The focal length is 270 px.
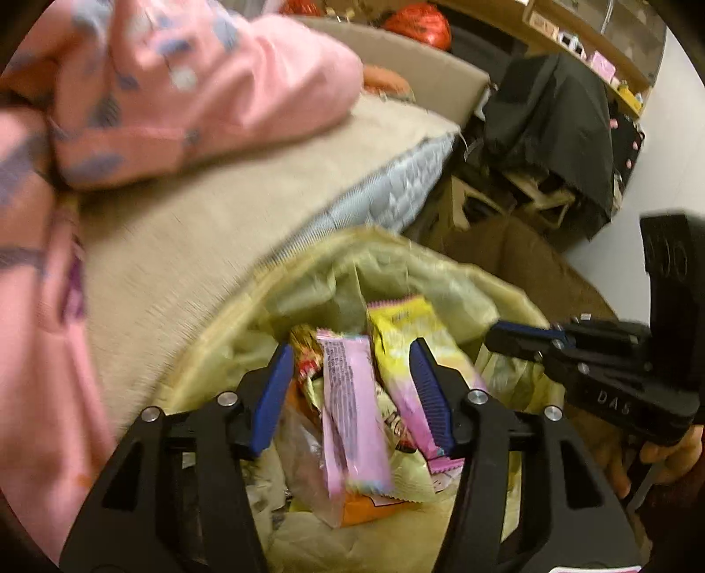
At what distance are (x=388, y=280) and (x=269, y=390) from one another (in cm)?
14.1

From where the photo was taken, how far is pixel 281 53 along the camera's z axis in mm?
201

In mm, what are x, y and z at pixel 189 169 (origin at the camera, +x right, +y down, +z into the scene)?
(-127, -89, 173)

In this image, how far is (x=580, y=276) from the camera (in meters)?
0.339

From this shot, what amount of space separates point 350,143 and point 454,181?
32.79 inches

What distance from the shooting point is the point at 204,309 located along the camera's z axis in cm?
11.9

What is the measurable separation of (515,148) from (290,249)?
1063 mm

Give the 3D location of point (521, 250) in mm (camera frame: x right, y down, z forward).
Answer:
(218, -39, 291)

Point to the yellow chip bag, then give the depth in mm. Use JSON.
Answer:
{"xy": [397, 326], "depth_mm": 191}

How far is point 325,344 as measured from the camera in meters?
0.157

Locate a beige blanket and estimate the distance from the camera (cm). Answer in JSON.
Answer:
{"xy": [198, 247], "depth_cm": 13.8}

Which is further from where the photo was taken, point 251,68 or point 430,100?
point 430,100

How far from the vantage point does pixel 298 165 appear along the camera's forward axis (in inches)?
9.32

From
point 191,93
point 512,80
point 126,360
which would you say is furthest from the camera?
point 512,80

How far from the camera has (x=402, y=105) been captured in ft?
2.808

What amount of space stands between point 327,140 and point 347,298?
0.220 meters

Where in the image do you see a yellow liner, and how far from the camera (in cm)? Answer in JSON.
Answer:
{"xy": [309, 273], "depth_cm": 17.2}

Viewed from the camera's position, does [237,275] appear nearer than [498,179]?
Yes

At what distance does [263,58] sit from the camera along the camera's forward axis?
17.0cm

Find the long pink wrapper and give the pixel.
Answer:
(348, 410)

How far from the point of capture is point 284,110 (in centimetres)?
21.0
